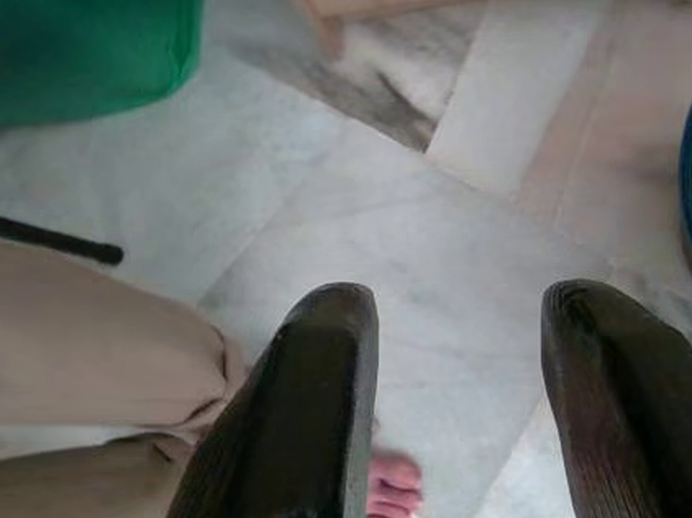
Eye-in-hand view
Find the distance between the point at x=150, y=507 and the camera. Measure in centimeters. Roughly 54 centimeters from the viewpoint.
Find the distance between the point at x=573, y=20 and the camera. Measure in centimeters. The depth is 70 centimeters.
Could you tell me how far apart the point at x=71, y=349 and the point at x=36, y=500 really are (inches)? Straight line: 6 inches.
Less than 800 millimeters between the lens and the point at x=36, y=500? Yes
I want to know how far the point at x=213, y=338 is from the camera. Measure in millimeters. Maybe 572 millimeters.
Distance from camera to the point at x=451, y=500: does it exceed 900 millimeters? No
